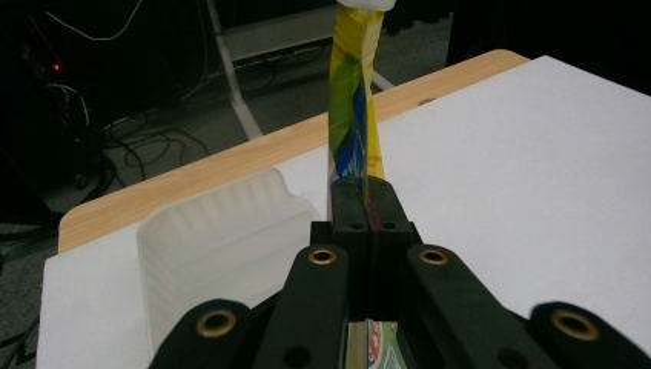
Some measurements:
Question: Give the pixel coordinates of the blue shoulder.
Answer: no blue shoulder visible

Question: How much distance separates the camera from the ribbed white tray?
Answer: approx. 10.8 in

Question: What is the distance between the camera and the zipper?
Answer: not visible

